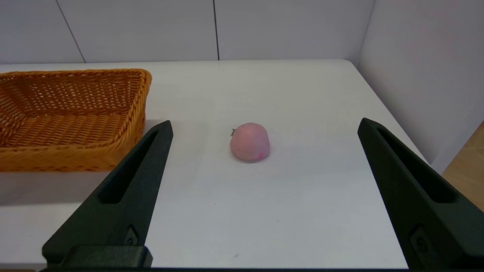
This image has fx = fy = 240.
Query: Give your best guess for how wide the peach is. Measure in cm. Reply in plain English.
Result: About 5.7 centimeters, judging by the image.
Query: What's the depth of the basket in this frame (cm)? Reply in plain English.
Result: Approximately 45.1 centimeters.
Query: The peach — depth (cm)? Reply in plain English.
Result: It's 33.9 centimeters away.
